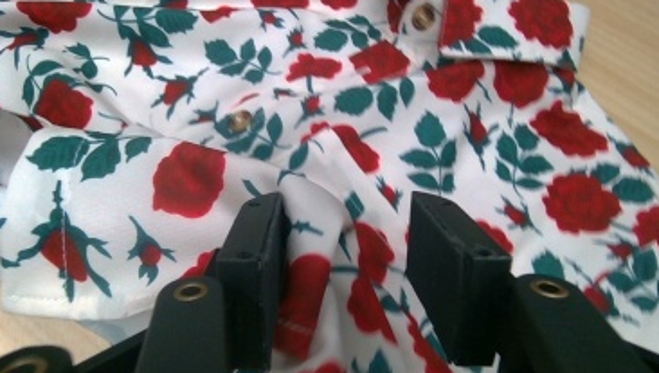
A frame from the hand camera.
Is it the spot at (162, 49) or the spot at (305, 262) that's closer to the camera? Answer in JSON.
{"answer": "spot at (305, 262)"}
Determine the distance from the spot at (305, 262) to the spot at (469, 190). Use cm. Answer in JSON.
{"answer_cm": 11.7}
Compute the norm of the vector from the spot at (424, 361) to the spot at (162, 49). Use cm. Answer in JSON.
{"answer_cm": 19.4}
